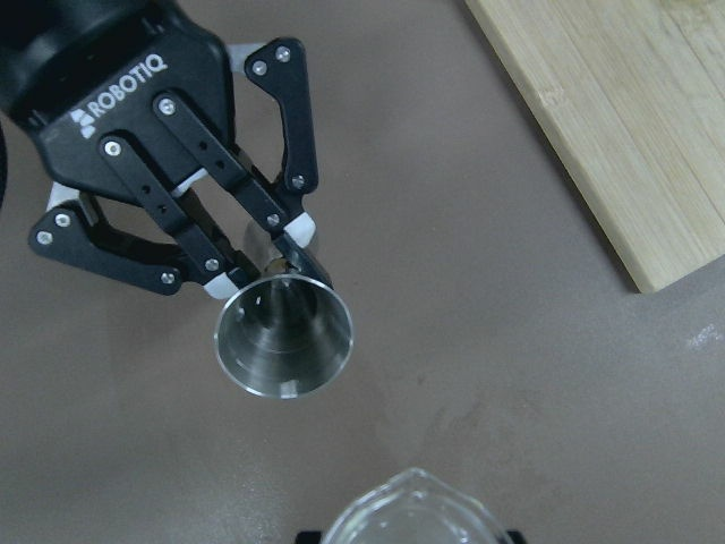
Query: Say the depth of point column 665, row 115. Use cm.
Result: 34.8 cm.
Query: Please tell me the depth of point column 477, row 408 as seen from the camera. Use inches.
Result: 13.7 in.
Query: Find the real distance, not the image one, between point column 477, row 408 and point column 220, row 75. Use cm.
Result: 26.5 cm.
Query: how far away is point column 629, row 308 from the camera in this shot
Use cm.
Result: 35.3 cm.
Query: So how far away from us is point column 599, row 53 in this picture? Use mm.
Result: 354 mm.
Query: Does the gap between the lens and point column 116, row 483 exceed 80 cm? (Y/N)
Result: N.
